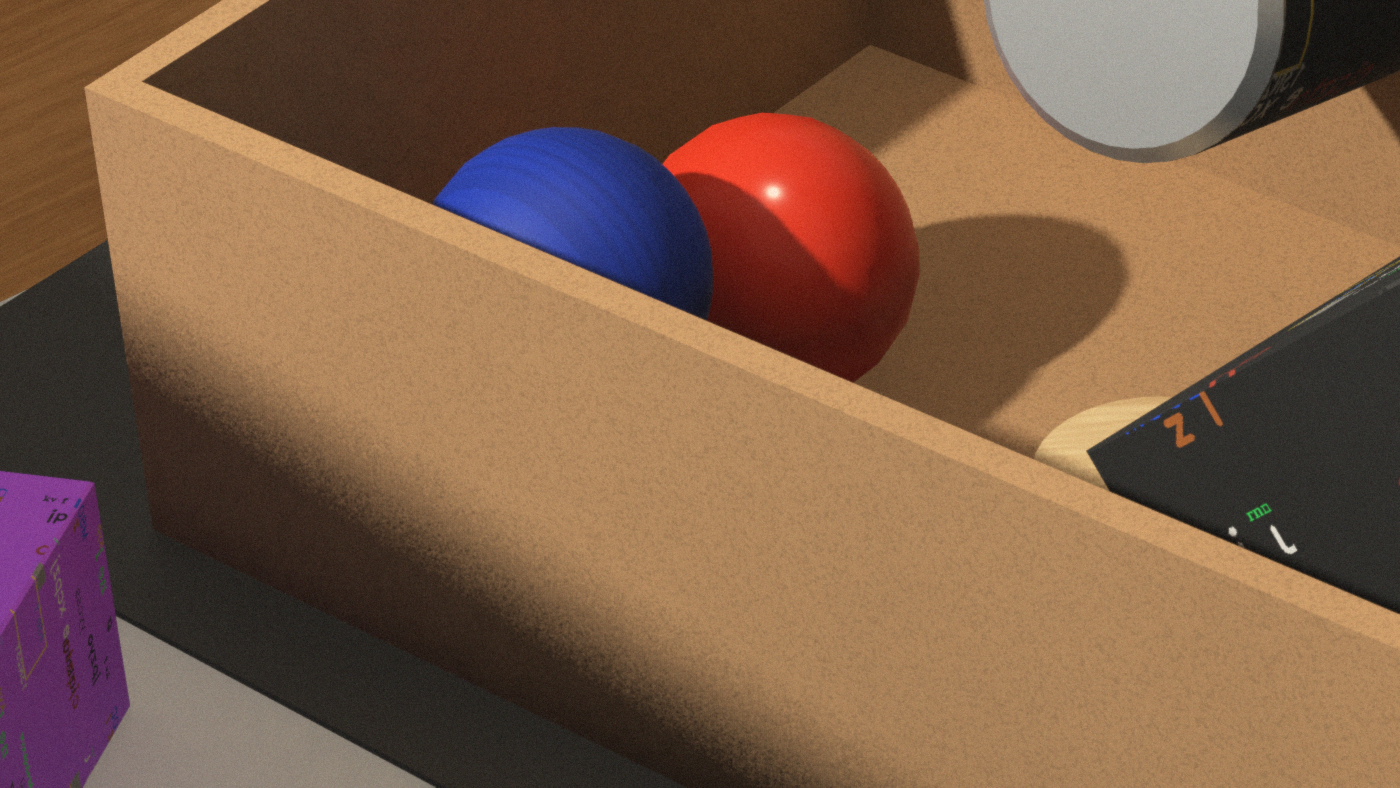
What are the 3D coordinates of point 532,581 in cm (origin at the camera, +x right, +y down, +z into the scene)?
(-3.6, 4.0, 125.7)

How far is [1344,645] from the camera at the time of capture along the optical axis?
3.588 ft

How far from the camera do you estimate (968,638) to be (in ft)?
3.829

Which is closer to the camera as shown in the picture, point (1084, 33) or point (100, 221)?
point (1084, 33)

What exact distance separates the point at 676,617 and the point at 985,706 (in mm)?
84

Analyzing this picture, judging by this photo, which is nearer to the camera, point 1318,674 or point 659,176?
point 1318,674

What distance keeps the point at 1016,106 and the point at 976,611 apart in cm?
32.2

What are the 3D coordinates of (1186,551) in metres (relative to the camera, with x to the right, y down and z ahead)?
(0.092, 0.030, 1.113)

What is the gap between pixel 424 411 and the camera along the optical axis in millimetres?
1252

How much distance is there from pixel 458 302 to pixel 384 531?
0.260 ft

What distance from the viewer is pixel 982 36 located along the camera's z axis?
146.0 centimetres

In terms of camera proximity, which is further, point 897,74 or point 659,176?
point 897,74

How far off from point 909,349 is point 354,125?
0.143 m

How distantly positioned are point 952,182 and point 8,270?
452 mm

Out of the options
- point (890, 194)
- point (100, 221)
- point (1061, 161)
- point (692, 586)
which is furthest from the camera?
point (100, 221)

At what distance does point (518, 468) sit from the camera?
124.0 cm

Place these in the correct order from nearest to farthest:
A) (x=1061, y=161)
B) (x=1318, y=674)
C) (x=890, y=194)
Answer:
1. (x=1318, y=674)
2. (x=890, y=194)
3. (x=1061, y=161)

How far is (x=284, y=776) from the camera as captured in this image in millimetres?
1272

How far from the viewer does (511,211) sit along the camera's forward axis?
1.277 meters

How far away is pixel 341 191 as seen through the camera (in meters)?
1.236

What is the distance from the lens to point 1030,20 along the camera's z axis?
1.267 metres

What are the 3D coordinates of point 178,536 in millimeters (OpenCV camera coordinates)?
(-119, 33, 1341)
